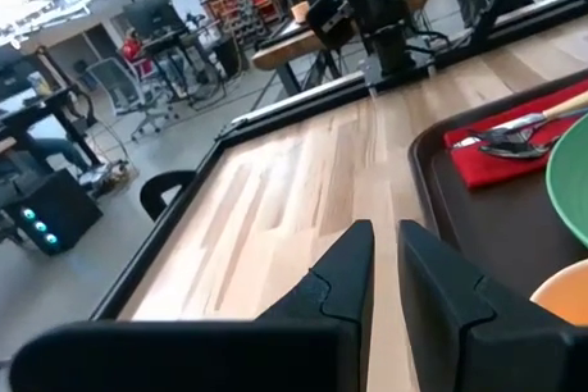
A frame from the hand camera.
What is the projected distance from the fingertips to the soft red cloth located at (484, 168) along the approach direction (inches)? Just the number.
11.3
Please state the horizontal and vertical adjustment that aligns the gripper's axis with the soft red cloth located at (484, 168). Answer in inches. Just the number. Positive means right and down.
+4.7, +3.2
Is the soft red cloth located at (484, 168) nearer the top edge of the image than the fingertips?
yes
